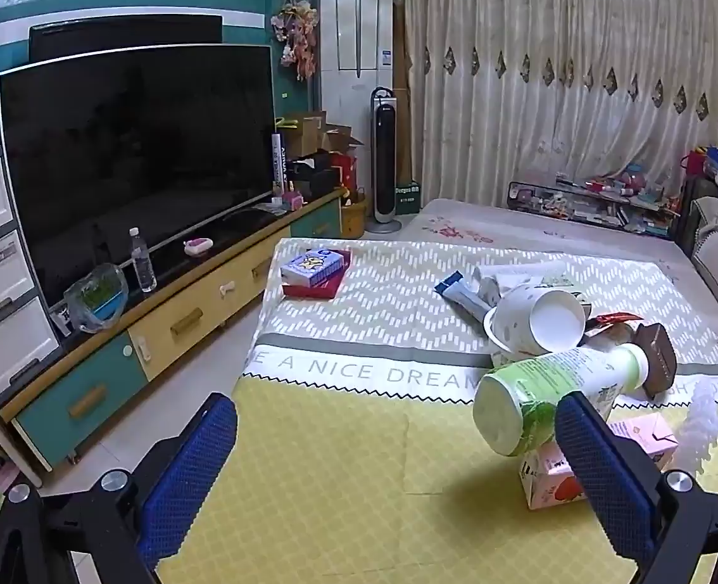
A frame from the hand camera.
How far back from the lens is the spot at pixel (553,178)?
About 250.8 cm from the camera.

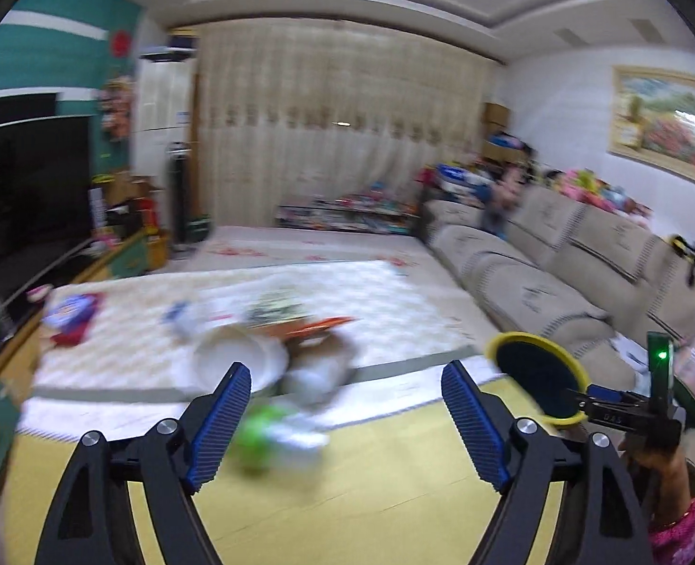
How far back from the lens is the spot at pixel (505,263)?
About 146.6 cm from the camera.

